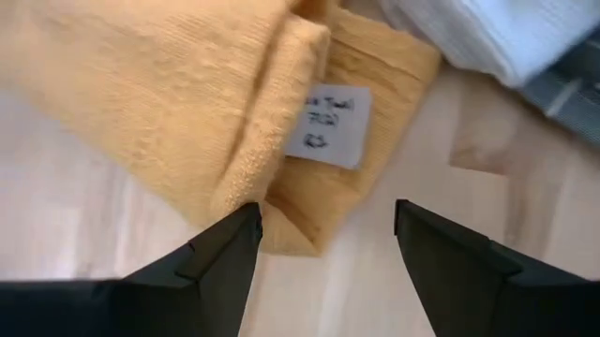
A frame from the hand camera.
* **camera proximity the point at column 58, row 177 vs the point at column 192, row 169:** The point at column 192, row 169
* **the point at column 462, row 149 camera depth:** 5.3 inches
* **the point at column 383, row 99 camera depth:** 5.4 inches
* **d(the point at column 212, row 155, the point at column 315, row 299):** 3.7 inches
